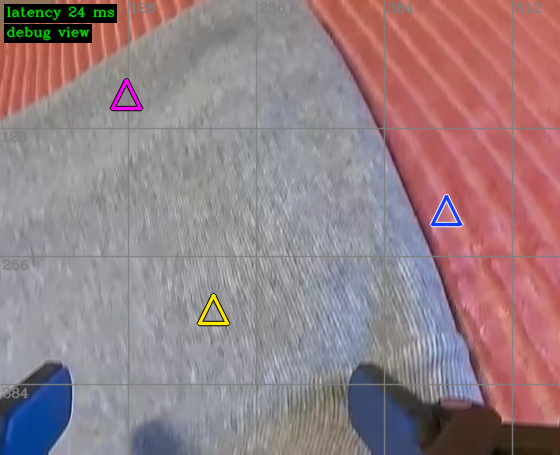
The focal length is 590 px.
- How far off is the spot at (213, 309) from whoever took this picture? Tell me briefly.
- That's 19.0 cm.
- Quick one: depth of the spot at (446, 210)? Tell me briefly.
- 18.7 cm or so.
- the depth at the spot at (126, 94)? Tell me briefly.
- 27.8 cm or so.
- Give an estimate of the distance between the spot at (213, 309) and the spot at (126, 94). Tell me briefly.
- About 13.8 cm apart.
